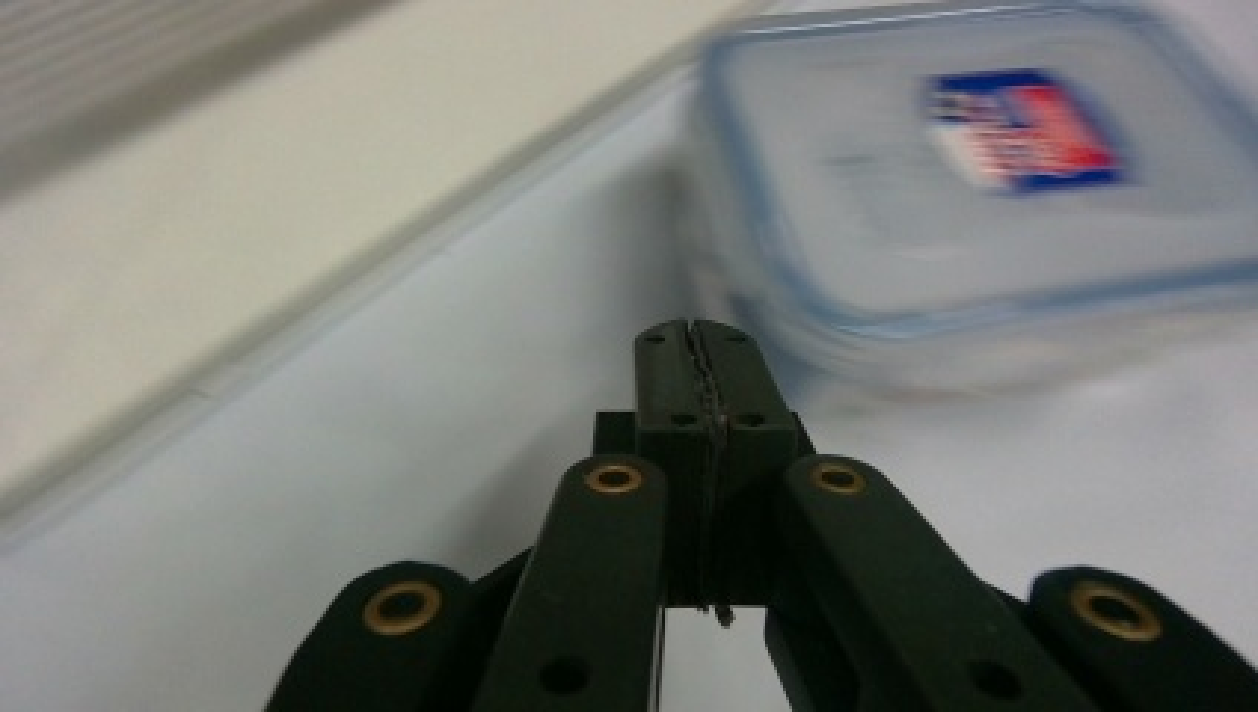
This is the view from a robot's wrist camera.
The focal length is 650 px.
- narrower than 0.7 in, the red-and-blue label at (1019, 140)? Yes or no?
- no
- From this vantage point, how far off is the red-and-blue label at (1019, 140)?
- around 13.3 cm
